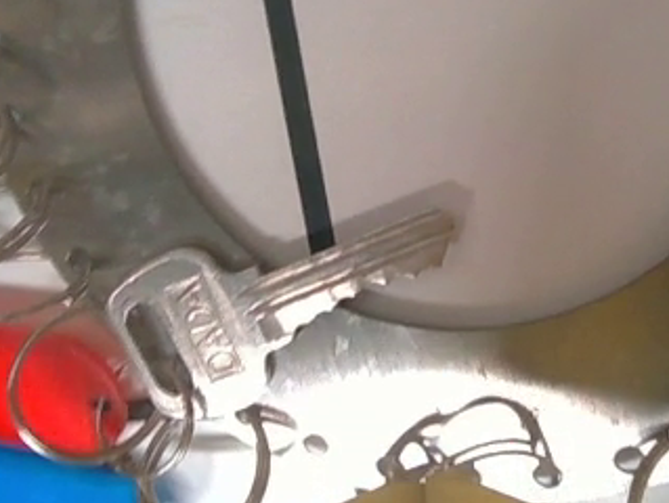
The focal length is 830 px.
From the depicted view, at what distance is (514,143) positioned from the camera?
0.106m

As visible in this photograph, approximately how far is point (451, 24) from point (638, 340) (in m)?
0.049

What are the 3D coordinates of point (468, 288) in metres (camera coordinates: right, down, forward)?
(0.019, 0.005, 0.113)

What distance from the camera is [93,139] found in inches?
4.83

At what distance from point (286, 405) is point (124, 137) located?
0.046 meters

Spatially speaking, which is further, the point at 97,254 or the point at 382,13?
the point at 97,254

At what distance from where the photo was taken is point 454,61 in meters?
0.105

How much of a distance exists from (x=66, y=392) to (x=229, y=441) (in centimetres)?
2.6

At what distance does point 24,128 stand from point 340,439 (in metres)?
0.066

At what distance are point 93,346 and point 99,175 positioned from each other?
0.091ft

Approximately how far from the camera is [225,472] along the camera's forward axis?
13.4 centimetres

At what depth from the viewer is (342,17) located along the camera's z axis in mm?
108

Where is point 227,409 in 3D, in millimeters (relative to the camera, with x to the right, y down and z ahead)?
(-16, 24, 130)

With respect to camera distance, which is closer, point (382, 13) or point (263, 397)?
point (382, 13)

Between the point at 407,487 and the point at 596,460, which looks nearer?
the point at 407,487

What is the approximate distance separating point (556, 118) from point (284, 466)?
68 mm

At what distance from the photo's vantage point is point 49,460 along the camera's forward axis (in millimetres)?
142

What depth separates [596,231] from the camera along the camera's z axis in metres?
0.106

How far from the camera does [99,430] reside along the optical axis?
0.135m

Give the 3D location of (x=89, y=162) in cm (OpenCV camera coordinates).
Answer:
(-3.6, -1.3, 12.4)

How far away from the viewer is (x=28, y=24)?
121 mm
